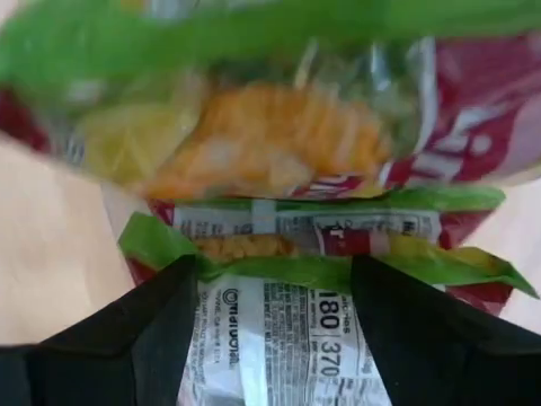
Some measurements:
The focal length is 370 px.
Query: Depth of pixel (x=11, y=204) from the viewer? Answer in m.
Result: It's 0.179 meters away.
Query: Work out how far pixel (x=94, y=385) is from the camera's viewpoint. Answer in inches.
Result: 1.7 inches, roughly.
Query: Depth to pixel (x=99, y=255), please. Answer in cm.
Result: 19.7 centimeters from the camera.
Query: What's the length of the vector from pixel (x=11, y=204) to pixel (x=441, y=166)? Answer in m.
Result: About 0.196 meters.
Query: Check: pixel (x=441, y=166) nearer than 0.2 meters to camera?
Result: yes
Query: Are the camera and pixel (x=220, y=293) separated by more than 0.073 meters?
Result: yes
